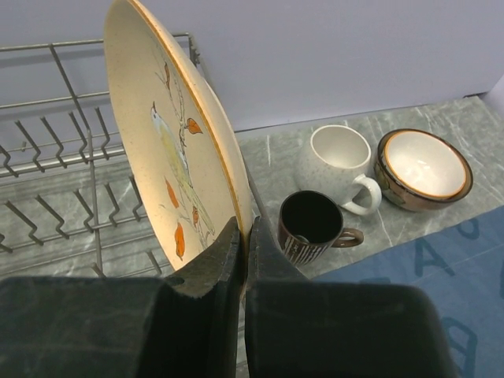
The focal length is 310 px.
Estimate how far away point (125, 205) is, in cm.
41.0
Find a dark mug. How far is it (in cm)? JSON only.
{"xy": [310, 220], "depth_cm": 36.1}
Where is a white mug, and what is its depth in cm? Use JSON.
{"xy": [339, 150], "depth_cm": 42.8}
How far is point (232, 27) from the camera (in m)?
0.379
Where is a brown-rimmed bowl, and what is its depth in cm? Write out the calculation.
Position in the image: (403, 196)
Endpoints: (374, 169), (470, 169)
Apparent size = 470 - 374 = 96 px
Real size: about 13.2 cm
Depth = focal length * real size / apparent size = 310 * 13.2 / 96 = 42.6 cm
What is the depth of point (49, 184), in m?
0.417
